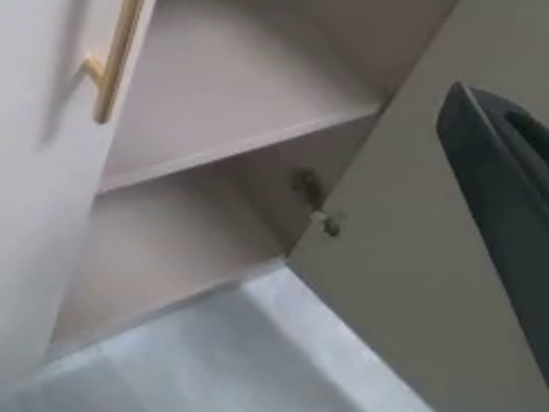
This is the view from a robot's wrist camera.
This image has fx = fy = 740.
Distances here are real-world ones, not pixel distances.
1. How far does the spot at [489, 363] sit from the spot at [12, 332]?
0.534 m
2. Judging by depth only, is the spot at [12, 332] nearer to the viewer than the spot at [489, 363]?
Yes
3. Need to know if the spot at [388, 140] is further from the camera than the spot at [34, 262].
Yes
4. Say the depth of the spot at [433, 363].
0.962 m
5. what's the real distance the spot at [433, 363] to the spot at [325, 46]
0.403 m
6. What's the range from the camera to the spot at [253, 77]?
0.808 m
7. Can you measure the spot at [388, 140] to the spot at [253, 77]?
0.177 m
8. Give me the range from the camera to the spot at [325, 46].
0.890 m
